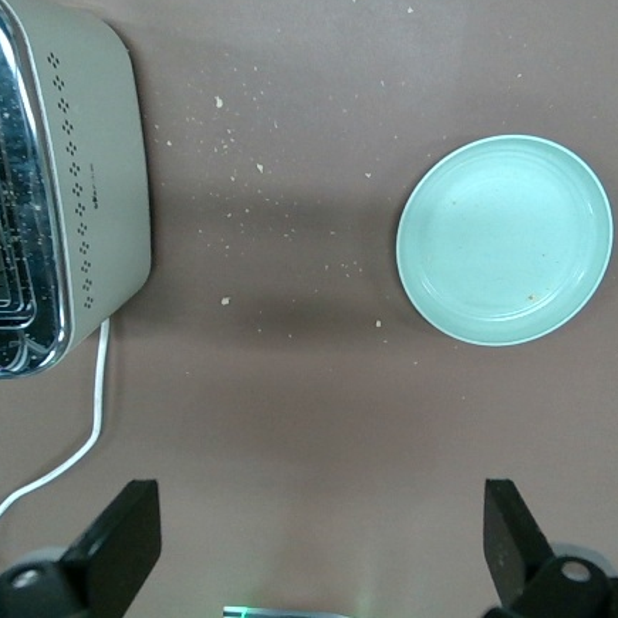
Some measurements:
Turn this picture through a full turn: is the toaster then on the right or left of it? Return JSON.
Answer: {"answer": "left"}
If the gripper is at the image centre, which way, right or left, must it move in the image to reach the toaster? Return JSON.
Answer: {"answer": "left"}
